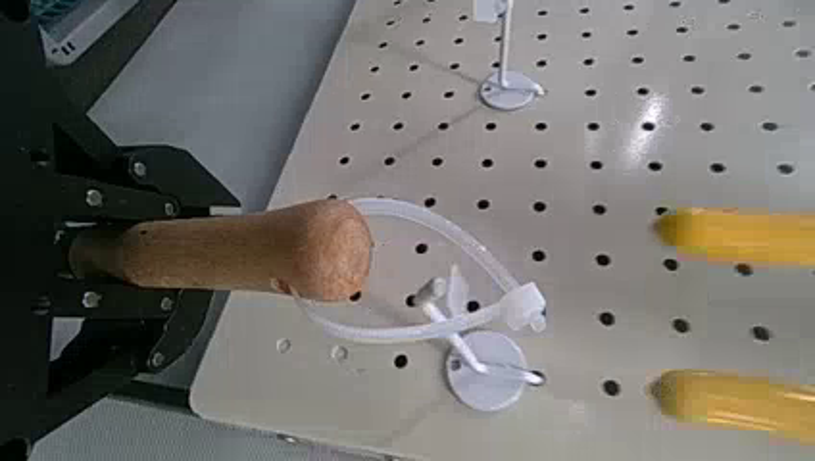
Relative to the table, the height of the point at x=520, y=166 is three centimetres.
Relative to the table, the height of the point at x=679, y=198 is three centimetres.
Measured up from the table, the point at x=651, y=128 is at three centimetres.
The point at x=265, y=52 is zero centimetres above the table.
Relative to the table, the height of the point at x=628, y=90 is three centimetres.
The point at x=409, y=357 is three centimetres above the table.
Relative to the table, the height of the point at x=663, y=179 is three centimetres.
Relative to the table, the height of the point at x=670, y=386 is eleven centimetres.
